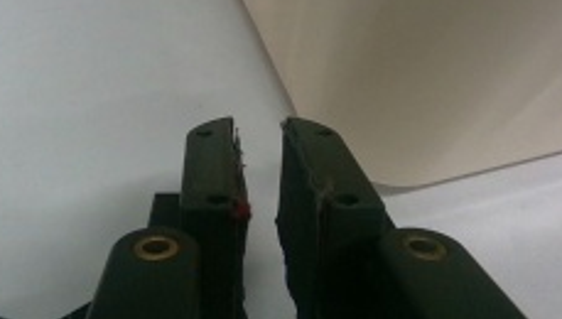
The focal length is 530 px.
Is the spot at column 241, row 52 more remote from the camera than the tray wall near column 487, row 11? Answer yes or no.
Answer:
Yes.
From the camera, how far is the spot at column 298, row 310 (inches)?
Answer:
3.5 in.
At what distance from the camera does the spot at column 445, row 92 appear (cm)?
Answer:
10.2 cm.
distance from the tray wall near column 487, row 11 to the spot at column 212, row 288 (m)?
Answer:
0.059 m.
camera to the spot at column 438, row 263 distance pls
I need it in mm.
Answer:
71 mm.
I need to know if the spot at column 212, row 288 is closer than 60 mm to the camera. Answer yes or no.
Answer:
No.
